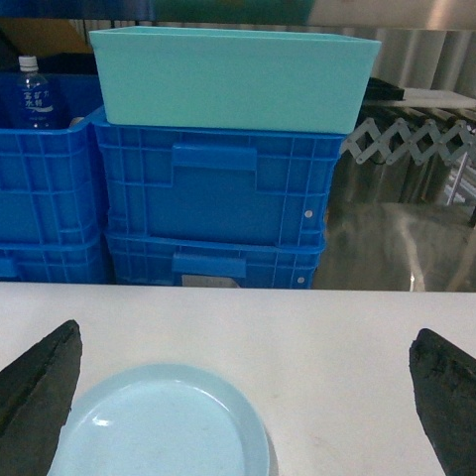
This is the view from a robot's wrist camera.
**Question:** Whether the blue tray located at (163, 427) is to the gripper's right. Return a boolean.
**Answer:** False

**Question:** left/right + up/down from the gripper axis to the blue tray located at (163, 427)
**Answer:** Left 51 mm, down 247 mm

